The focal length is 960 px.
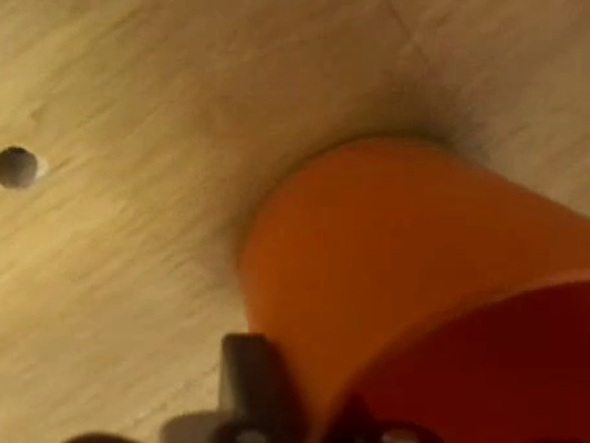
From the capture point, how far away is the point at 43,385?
223 millimetres

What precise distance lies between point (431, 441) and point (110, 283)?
0.336 feet

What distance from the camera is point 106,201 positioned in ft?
0.673

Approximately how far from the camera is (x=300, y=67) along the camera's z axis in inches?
7.96

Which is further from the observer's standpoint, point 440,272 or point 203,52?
point 203,52

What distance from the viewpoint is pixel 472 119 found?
21.7 cm

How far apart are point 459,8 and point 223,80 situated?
0.159 feet

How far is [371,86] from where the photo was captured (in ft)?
0.683

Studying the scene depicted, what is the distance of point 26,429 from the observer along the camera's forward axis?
0.747 feet

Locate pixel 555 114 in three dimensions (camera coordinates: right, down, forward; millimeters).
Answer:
(53, -22, 221)

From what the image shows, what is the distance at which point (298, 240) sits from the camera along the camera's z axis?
184 millimetres

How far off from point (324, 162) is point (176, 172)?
0.031m

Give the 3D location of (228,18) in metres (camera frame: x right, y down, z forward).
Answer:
(-0.014, -0.040, 0.194)

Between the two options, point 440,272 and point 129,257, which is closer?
point 440,272

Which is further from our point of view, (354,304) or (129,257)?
(129,257)

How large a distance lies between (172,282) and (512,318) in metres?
0.072

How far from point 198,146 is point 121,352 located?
55mm

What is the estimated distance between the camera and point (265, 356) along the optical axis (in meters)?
0.159

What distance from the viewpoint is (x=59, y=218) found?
20.4 cm

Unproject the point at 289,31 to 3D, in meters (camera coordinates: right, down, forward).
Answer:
(-0.002, -0.038, 0.199)

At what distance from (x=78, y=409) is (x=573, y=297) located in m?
0.113
